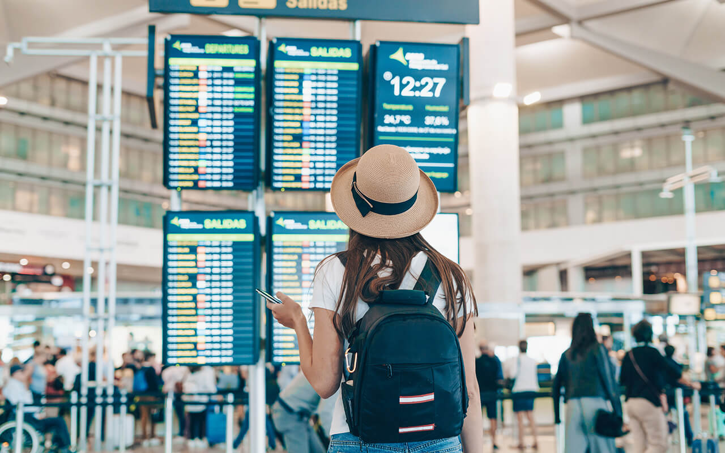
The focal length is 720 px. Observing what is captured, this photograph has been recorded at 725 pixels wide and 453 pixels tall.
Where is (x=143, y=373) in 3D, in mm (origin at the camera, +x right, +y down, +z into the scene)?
(-4163, 2788, 13656)

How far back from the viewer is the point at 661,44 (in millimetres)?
29031

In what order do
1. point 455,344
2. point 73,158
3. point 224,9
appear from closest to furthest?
point 455,344, point 224,9, point 73,158

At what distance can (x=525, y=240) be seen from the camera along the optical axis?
41750 millimetres

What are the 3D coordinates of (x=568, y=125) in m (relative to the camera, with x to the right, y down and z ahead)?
(12.07, -5.88, 42.09)

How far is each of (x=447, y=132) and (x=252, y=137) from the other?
145cm

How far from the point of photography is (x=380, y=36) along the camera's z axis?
958 inches

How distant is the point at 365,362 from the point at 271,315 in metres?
3.09

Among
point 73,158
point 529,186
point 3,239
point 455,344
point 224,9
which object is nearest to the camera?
point 455,344

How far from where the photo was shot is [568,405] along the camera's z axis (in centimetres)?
667

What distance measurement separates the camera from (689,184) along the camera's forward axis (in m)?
23.7

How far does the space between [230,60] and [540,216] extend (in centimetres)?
3939

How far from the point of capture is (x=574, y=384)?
6.54m

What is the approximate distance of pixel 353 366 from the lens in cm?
211

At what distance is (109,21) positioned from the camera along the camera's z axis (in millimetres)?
24125

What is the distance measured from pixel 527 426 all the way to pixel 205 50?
40.9 feet

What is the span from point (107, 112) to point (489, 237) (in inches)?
622

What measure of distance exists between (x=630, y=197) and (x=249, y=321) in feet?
126

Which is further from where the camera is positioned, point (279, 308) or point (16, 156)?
point (16, 156)

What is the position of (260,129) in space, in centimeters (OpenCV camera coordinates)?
(-77, -73, 540)

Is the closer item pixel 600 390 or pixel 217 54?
pixel 217 54

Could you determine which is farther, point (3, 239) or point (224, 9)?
point (3, 239)

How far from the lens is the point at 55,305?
26766mm
